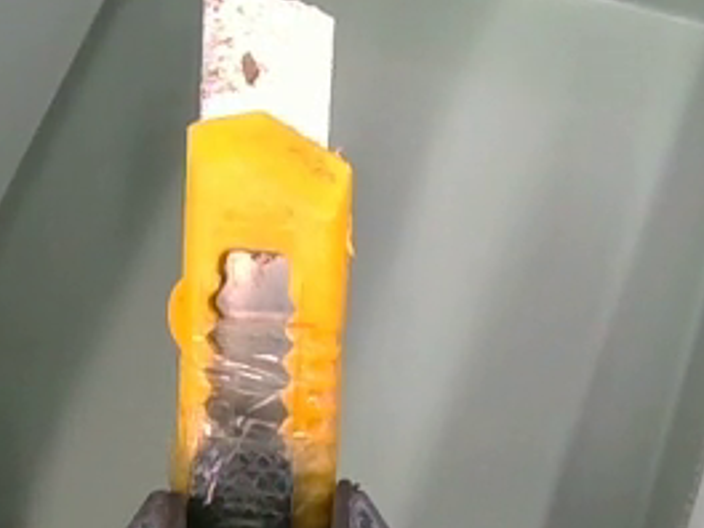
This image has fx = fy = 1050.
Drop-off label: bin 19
The yellow utility knife at (254, 396) further away than point (390, 372)? Return a boolean.
Answer:
False
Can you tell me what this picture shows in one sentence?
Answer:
A yellow utility knife with its worn metal blade extended is held by a gripper in front of a plain grey-green surface.
Estimate the distance that separates the yellow utility knife at (254, 396) and point (49, 190). A rough figure will do.
Answer:
~120 mm.
Out of point (593, 518) and point (212, 334), which one is the farther away?
Answer:
Point (593, 518).
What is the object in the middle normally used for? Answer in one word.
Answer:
Cutting
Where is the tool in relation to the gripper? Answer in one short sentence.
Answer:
It is held between the gripper's dark fingertips.
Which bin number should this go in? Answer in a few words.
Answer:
Bin 19
